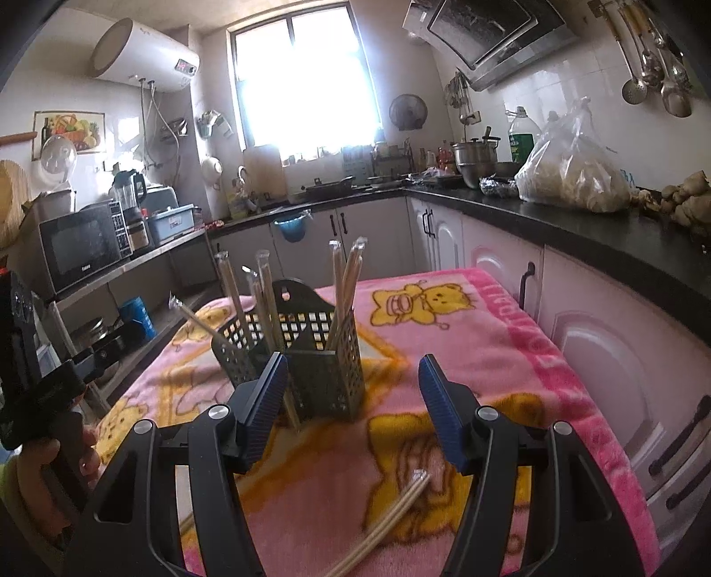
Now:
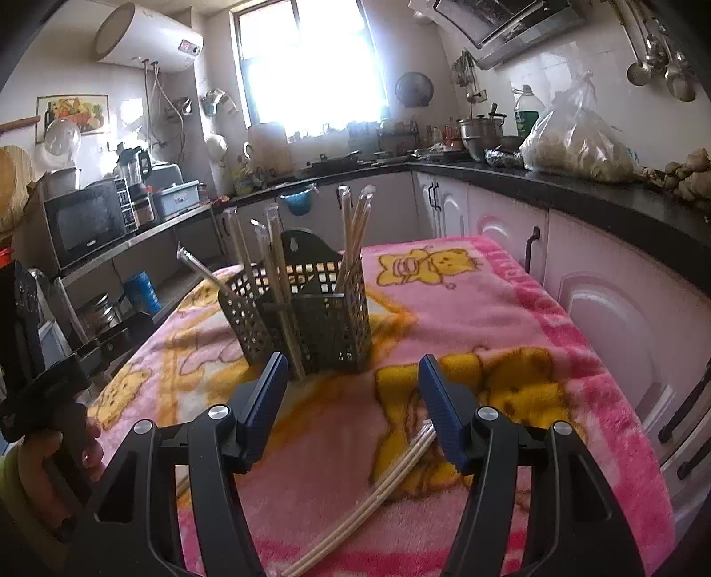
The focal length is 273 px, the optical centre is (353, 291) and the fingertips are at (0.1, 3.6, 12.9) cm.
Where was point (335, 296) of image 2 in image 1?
[327, 353]
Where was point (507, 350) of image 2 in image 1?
[499, 398]
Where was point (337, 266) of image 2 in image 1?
[329, 317]
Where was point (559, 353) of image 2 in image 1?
[551, 397]
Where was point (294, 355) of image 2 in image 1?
[287, 403]
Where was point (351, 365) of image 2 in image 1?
[344, 414]
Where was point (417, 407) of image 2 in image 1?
[408, 456]
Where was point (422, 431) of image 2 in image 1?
[413, 480]
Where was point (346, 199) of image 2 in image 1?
[337, 253]
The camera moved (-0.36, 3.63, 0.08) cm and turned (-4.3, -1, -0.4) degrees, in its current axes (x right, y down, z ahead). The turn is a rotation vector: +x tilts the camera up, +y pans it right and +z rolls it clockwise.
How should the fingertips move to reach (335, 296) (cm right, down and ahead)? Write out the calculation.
In image 1: (327, 353)
Lens distortion: small
With the camera's turn undone = (327, 353) rotated by (4.3, 1, 0.4) degrees = (332, 332)
Parallax in y = 332 - 296 = 36 px
Pixels from centre = 332 - 291 = 41 px
Depth = (focal length × move down - pixels from centre × move ahead) / parallax = (273 × 3.63 - 41 × 0.08) / 36 = (990.99 - 3.28) / 36 = 987.71 / 36 = 27.4 cm
Right of the camera = (x - centre x) × depth / focal length = (335 - 353) × 27.4 / 273 = -1.8 cm
Down from the camera = (y - centre y) × depth / focal length = (296 - 291) × 27.4 / 273 = 0.5 cm
Offset = (right, down, depth) - fingertips = (-1.8, 0.5, 27.4) - (0.1, 3.6, 12.9) = (-1.9, -3.1, 14.5) cm
Would closing now pinch that exact spot? no
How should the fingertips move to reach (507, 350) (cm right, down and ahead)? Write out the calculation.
In image 1: (499, 398)
Lens distortion: too large to triangulate
Depth ≈ 26.4 cm
Right of the camera ≈ 17.2 cm
Down from the camera ≈ 6.6 cm
Offset = (right, down, depth) - fingertips = (17.2, 6.6, 26.4) - (0.1, 3.6, 12.9) = (17.1, 3.0, 13.5) cm
Would closing now pinch that exact spot? no
